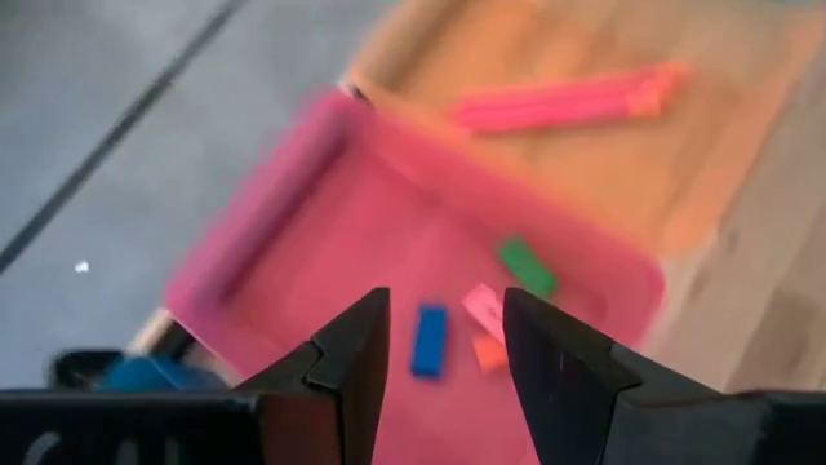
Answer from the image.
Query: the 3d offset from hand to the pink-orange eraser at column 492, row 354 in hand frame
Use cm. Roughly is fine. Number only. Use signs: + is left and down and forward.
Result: -4, 11, 14
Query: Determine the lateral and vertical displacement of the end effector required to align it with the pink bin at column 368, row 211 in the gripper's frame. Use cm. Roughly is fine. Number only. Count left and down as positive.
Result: 5, 4
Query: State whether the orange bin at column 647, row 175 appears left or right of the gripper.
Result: right
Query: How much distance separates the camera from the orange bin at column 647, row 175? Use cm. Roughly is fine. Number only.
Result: 30
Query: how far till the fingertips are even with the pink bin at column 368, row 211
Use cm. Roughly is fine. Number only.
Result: 22
